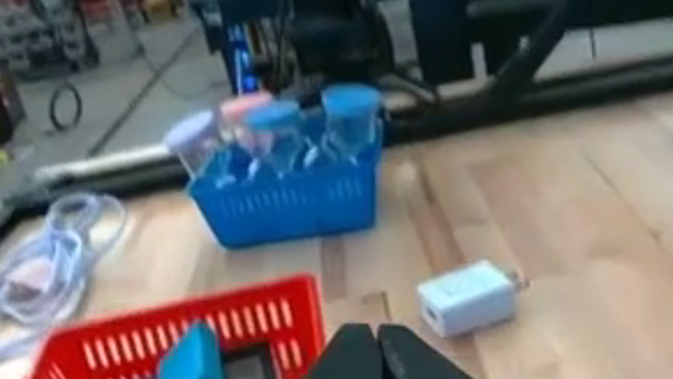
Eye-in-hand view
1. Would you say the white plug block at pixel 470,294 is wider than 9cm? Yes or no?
No
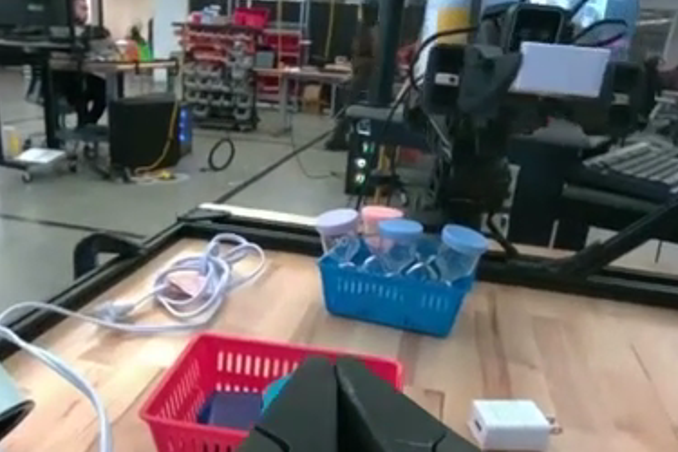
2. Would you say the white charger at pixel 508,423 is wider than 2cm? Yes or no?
Yes
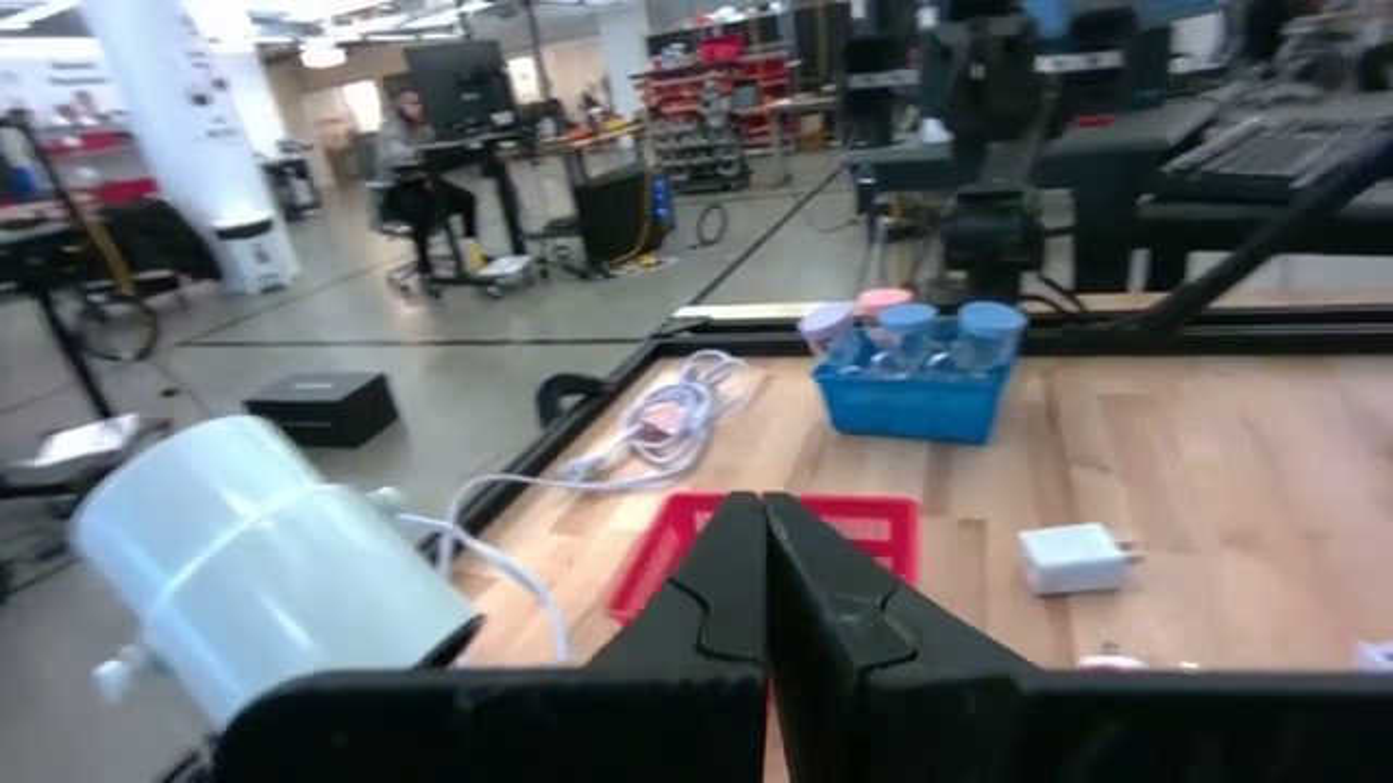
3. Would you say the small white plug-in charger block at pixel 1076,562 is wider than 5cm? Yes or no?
No
